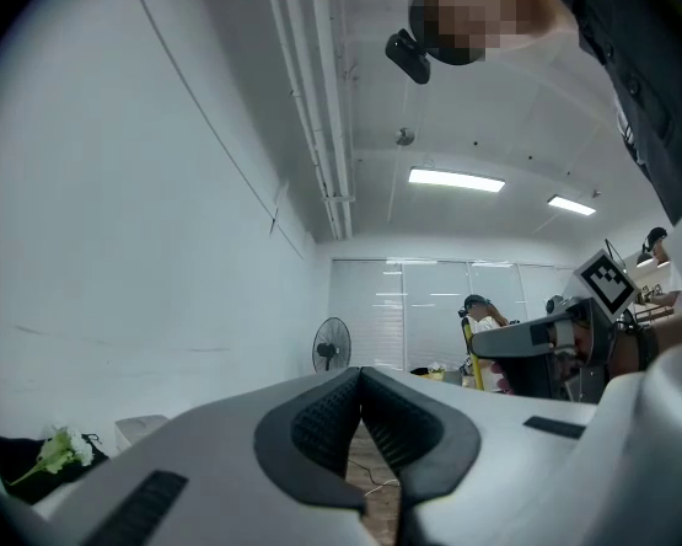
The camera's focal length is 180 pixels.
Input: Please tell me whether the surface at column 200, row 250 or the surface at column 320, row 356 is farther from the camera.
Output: surface at column 320, row 356
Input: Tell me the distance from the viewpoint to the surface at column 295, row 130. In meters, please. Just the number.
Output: 1.75
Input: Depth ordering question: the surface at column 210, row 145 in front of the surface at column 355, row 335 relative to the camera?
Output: yes
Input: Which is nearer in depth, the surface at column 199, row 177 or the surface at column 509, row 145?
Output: surface at column 199, row 177
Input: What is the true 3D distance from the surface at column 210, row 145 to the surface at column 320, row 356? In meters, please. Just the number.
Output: 2.16
